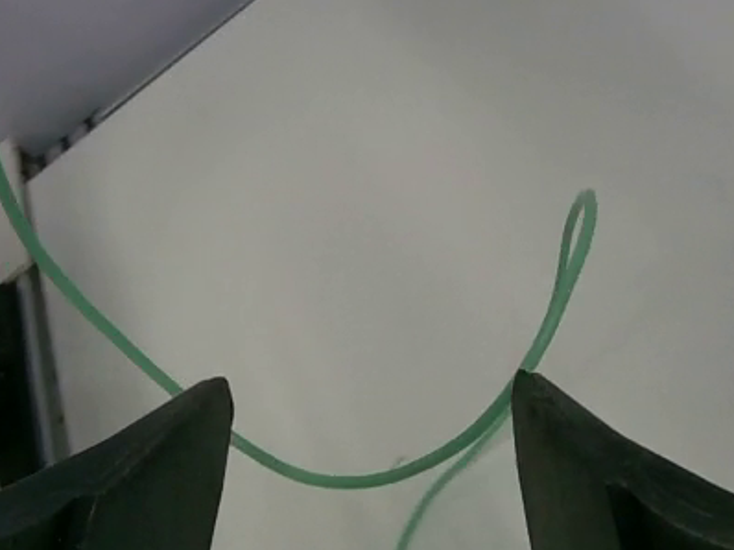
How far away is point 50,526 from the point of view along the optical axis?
7.6cm

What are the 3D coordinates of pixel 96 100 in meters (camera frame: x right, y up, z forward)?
(-0.256, 0.165, 0.706)

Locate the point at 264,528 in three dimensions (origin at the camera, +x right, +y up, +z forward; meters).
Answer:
(-0.051, -0.128, 0.365)

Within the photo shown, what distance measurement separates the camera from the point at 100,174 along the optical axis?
0.600 meters

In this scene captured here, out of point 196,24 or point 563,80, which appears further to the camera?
point 196,24

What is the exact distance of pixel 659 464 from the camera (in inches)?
3.68

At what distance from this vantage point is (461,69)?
459mm

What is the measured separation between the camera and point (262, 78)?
0.557 meters

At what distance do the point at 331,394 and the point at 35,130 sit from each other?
48.1cm

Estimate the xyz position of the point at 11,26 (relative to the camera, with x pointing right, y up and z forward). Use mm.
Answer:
(-303, 212, 637)

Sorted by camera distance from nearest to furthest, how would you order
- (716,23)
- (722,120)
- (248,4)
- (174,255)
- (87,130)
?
(722,120) < (716,23) < (174,255) < (248,4) < (87,130)

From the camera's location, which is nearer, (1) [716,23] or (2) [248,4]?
(1) [716,23]

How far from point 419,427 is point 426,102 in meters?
0.211

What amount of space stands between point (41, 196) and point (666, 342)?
52.3cm

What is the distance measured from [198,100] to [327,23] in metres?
0.119

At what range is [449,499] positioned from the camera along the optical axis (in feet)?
1.070

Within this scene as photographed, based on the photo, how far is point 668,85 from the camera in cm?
37.8

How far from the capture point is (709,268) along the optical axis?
1.050 ft

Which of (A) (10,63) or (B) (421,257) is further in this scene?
(A) (10,63)

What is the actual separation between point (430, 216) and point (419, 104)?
8.9 cm

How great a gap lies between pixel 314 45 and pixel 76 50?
0.838 feet

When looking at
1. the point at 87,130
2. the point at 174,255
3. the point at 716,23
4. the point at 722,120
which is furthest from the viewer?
the point at 87,130

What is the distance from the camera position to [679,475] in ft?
0.295
